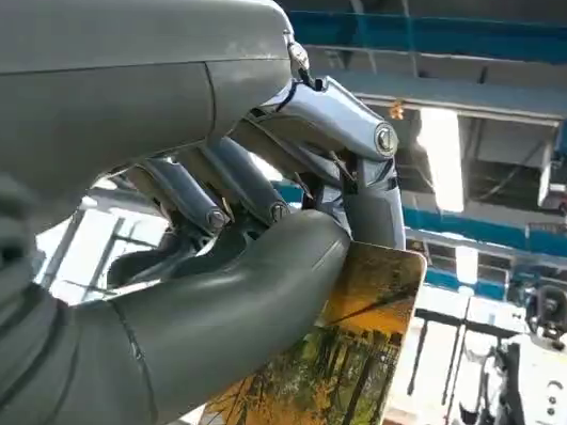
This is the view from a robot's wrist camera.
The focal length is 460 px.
What's the depth to the spot at pixel (533,407), in m? Roughly is fine.
1.4 metres.

distance camera the spot at pixel (538,332)
Report lengths in m. Roughly is fine.
1.5 metres.

How far does the spot at pixel (540,308) lie from the point of view of this shot, in m? Roughly is fine.
1.6 metres.

